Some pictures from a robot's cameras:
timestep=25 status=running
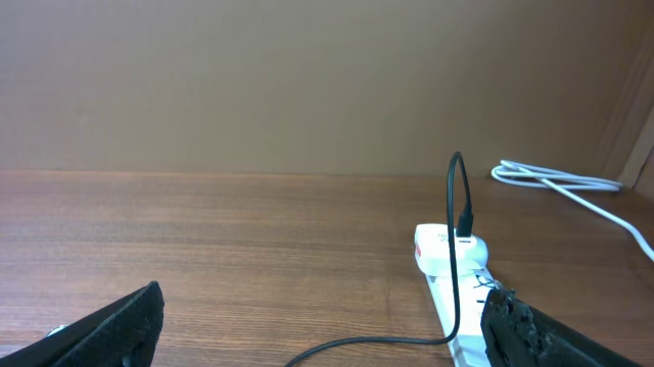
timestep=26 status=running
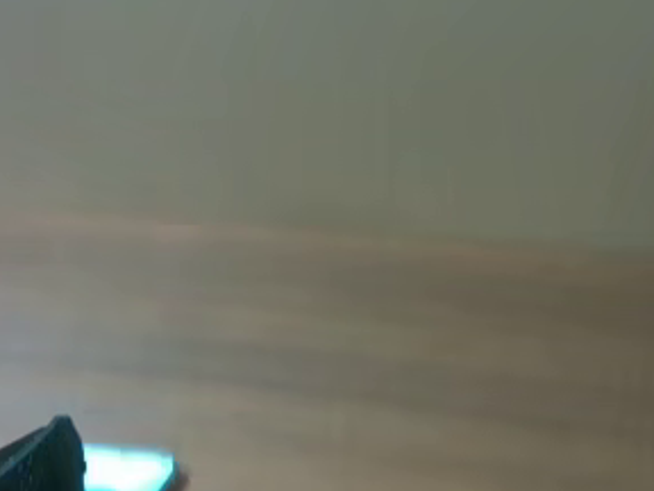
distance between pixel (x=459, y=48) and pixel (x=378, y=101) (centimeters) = 8.8
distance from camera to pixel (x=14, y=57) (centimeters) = 74.8
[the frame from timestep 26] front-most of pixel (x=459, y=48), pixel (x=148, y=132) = pixel (x=459, y=48)
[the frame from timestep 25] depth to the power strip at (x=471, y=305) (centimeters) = 31.2
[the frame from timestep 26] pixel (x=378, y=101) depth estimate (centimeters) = 64.8
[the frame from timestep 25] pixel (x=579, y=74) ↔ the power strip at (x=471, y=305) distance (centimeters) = 49.9
